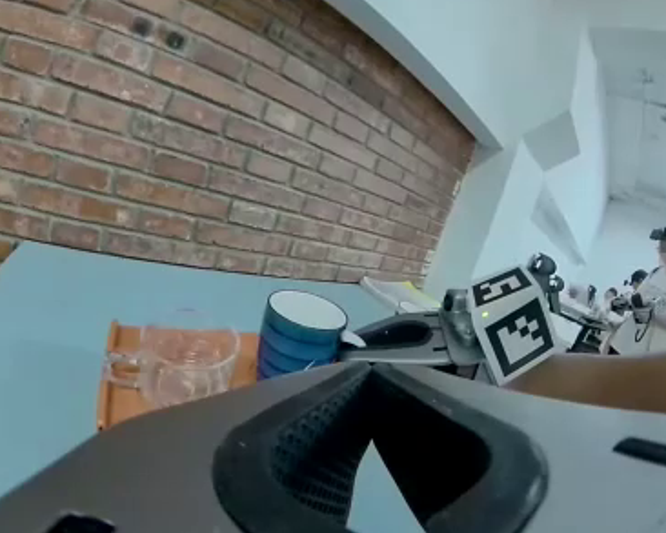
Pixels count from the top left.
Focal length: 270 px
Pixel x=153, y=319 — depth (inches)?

15.4

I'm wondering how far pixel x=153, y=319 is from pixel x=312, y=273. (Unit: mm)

452

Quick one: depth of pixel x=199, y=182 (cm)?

52.9

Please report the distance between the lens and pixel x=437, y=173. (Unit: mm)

909

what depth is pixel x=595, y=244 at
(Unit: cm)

353.6

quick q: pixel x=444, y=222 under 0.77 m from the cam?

no

